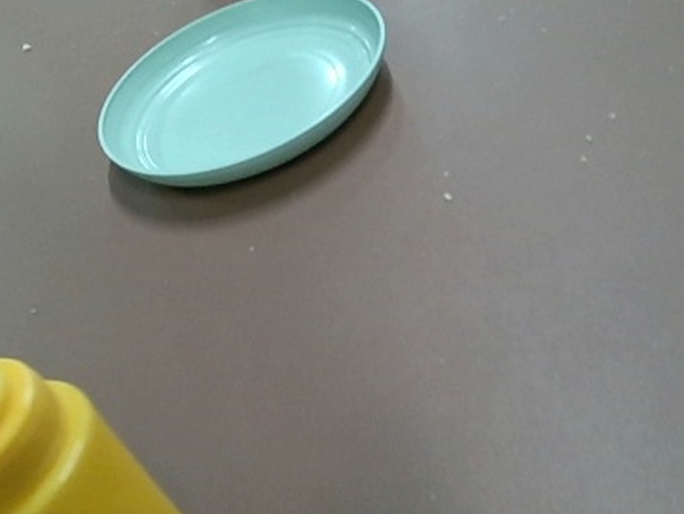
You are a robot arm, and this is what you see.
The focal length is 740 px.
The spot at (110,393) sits 13.8in from the camera.
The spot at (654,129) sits 14.6in from the camera.
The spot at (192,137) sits 18.9in from the camera.
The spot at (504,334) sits 12.3in from the camera.
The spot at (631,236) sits 12.9in from the camera.
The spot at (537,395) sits 11.3in from the camera.
